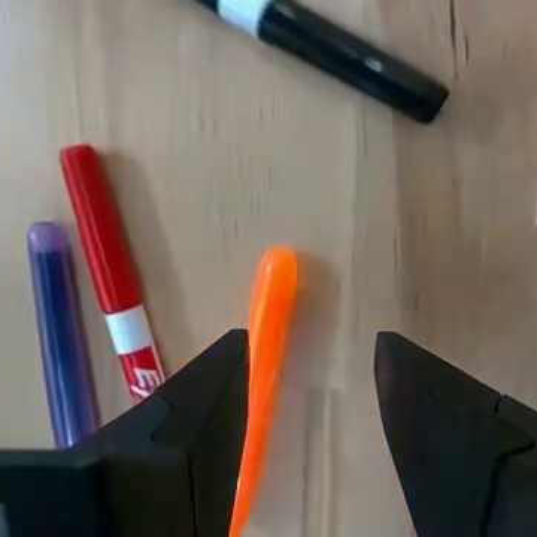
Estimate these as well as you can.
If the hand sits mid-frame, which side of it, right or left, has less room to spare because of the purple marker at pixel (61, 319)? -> left
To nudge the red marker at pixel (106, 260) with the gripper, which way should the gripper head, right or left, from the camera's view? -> left
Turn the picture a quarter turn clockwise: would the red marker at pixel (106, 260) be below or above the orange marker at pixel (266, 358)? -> above
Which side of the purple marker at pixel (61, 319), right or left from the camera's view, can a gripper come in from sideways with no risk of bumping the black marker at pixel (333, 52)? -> left
